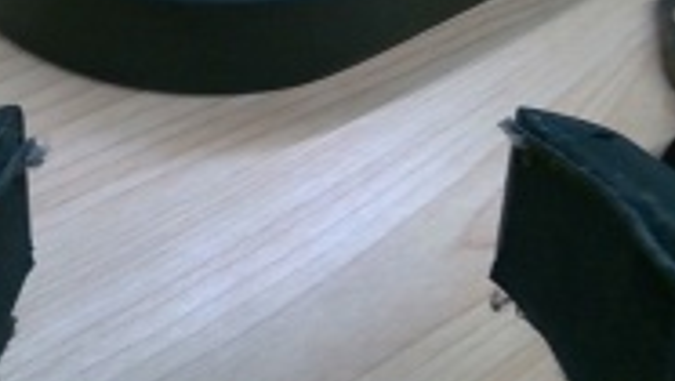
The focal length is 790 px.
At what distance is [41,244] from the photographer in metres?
0.155

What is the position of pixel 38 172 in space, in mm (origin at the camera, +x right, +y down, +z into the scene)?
(-66, -4, 165)

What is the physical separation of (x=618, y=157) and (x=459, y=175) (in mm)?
97

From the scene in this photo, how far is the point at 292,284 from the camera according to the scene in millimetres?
163

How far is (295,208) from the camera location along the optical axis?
174mm

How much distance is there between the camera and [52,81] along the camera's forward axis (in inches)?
7.14

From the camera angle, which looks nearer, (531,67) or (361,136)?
(361,136)

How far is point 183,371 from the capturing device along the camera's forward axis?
147 mm

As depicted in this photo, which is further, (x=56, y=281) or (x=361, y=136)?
(x=361, y=136)

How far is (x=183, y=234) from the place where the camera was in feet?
0.538

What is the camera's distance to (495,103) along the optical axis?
20.6 cm

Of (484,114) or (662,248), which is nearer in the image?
(662,248)

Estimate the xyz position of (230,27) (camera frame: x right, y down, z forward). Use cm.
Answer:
(-2.4, -3.6, 17.2)

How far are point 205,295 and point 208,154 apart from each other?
3.6 cm

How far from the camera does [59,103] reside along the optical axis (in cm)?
17.8

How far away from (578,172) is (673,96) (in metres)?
0.145

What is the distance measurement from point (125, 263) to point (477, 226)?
3.02 inches

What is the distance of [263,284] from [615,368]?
3.43 inches

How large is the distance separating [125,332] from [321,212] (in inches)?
1.98

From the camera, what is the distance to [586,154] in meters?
0.092

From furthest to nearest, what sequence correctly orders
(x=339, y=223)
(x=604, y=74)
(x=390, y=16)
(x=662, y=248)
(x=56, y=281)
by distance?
1. (x=604, y=74)
2. (x=390, y=16)
3. (x=339, y=223)
4. (x=56, y=281)
5. (x=662, y=248)

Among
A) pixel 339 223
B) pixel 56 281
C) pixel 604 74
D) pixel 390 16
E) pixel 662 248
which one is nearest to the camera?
pixel 662 248

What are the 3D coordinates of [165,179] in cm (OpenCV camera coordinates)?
(-3.8, -0.2, 17.2)
